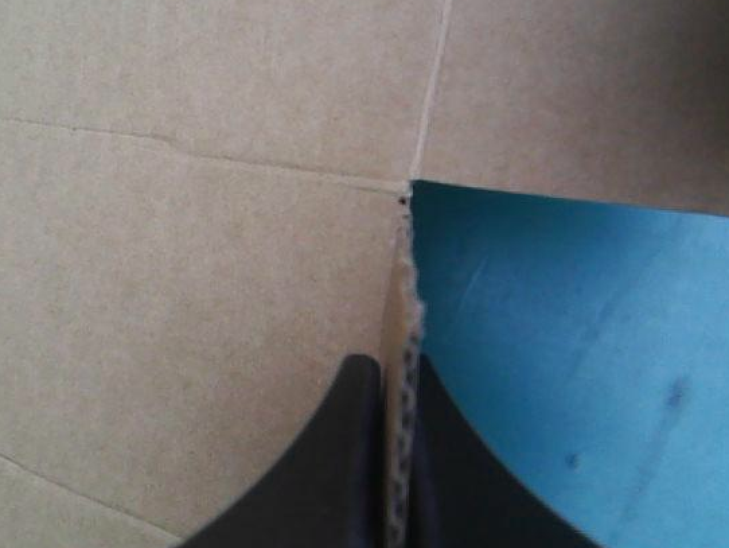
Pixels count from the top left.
- camera to the point at x=583, y=502 distance pls
Answer in mm.
- ~222 mm
- How far back from the lens is the point at x=554, y=287 in mm?
- ~226 mm
- In terms of distance to the camera, which is greater: the point at x=513, y=543 or the point at x=630, y=504?
- The point at x=630, y=504
- The point at x=421, y=113 — depth in mm?
- ~235 mm
- how far away is the point at x=651, y=414 from the camera in this shot
Answer in mm.
- ~219 mm
- Estimate how far from the lens the point at x=704, y=107 is. Answer in mm.
- ~218 mm
